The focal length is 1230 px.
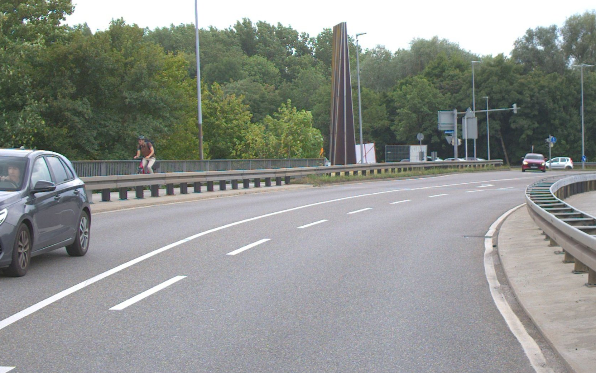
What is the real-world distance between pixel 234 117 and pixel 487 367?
5302 cm

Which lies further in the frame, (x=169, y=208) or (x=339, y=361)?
(x=169, y=208)

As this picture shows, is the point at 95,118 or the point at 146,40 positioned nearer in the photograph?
the point at 95,118

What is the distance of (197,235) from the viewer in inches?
786

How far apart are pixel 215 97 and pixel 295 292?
1552 inches

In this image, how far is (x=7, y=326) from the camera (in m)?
10.1

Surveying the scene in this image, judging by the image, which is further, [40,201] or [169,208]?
[169,208]

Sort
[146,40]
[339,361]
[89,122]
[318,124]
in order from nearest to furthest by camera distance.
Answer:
[339,361], [89,122], [146,40], [318,124]

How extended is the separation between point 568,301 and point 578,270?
257 centimetres

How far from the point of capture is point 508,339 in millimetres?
9812

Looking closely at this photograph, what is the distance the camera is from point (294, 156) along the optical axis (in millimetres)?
56430

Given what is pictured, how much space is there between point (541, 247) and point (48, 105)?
2977 cm

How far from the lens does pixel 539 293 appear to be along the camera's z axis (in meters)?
12.5

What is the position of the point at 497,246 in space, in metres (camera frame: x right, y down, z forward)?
(3.03, 0.91, 18.65)

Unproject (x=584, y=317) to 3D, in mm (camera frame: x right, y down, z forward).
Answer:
(2477, 1126, 10586)

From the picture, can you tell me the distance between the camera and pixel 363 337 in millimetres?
10028

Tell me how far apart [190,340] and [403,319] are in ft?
7.67

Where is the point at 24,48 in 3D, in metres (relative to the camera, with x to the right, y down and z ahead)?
(-10.01, -4.99, 44.91)

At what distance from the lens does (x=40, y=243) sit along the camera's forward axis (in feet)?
47.1

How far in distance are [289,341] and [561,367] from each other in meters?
2.18

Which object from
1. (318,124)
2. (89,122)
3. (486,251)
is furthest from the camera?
(318,124)

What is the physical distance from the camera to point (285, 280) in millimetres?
13931

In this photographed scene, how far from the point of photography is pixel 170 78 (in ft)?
154
